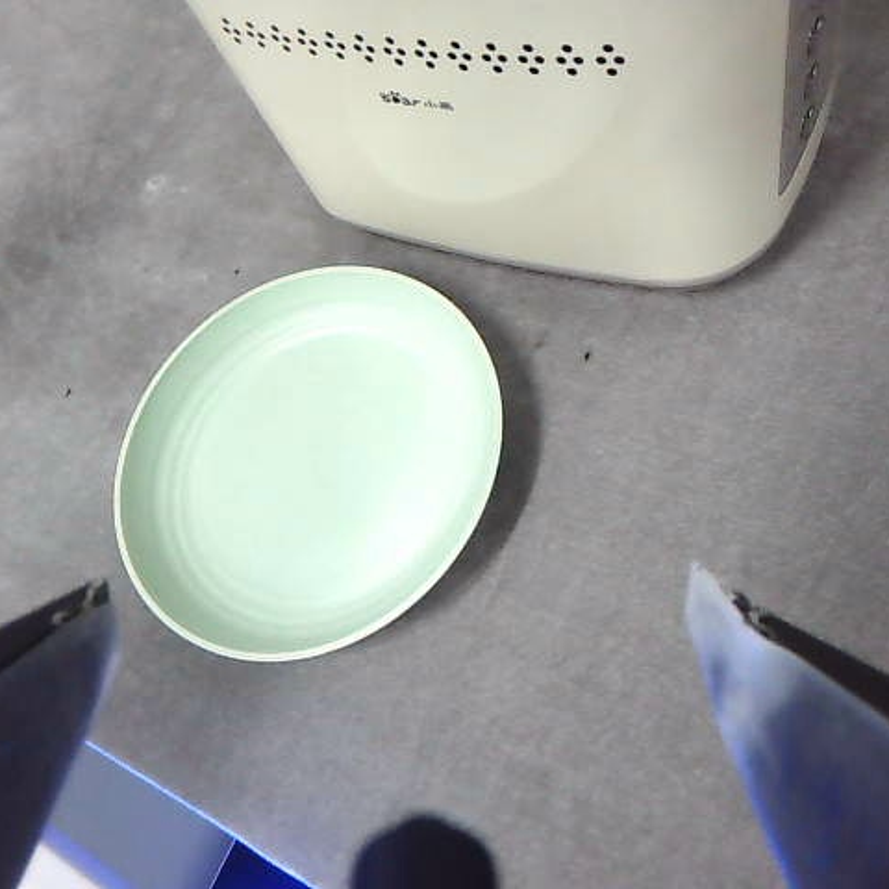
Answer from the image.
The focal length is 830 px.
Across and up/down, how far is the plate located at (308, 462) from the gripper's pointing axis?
left: 5.0 cm; down: 8.6 cm
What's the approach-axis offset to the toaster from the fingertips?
approx. 21.0 cm
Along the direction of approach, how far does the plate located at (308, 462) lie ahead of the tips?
approx. 26.6 cm
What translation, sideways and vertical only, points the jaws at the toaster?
right: 4.9 cm; up: 6.8 cm
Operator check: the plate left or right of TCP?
left
